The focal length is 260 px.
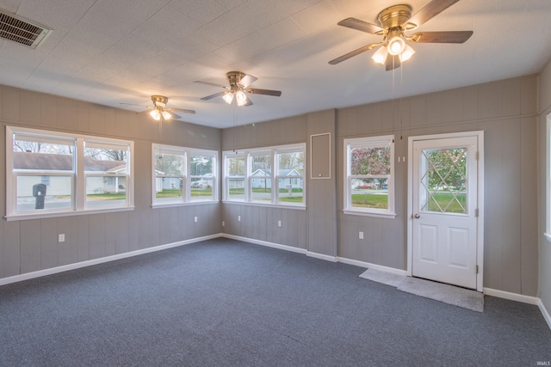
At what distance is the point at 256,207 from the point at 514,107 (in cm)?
469

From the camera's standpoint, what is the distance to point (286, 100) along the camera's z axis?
14.0 ft

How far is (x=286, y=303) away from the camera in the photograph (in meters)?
3.15

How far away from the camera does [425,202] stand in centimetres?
391

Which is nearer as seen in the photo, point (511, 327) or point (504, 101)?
point (511, 327)

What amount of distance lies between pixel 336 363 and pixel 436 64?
3.20m

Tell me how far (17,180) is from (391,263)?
231 inches

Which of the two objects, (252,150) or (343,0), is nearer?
(343,0)

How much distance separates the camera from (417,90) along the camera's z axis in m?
3.73

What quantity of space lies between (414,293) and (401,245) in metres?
0.85

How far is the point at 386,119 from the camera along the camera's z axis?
13.8 feet

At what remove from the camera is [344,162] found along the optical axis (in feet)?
15.4

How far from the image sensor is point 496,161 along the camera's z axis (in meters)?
3.38

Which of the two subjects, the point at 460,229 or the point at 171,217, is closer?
the point at 460,229

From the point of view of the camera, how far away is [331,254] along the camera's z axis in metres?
4.77

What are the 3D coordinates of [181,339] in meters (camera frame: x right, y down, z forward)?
(-0.89, 1.48, 2.44)

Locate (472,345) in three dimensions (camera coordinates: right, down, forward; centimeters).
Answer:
(182, 150, 238)

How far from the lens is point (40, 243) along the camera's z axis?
13.0 ft

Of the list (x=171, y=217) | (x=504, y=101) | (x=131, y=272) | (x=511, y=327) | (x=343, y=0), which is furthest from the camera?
(x=171, y=217)

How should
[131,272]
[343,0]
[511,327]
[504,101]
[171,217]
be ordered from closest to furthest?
[343,0]
[511,327]
[504,101]
[131,272]
[171,217]

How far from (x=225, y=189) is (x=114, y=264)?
291cm

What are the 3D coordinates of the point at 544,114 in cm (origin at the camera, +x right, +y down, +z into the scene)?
(304, -78, 290)

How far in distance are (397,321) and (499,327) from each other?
1.01 metres
